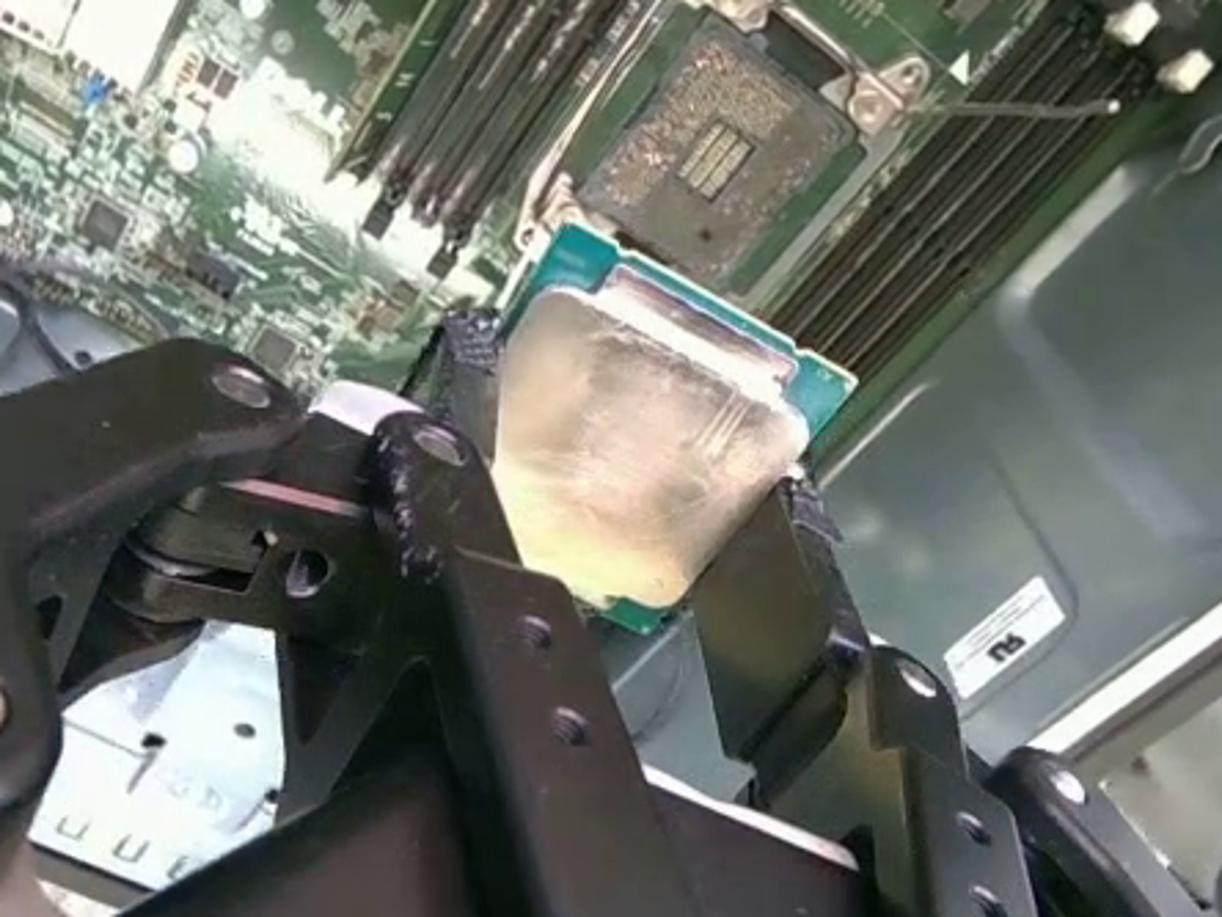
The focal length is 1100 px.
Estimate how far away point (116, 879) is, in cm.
35.1
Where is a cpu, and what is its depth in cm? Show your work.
Pixel: (639, 458)
Edge pixels: (498, 362), (754, 509)
Span in the image = sqrt((754 - 498)^2 + (509 - 362)^2) = 295 px
True span ≈ 4.1 cm
Depth = focal length * true span / span in the image = 1100 * 4.1 / 295 = 15.3 cm
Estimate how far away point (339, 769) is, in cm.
9.6
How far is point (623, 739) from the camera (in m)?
0.081
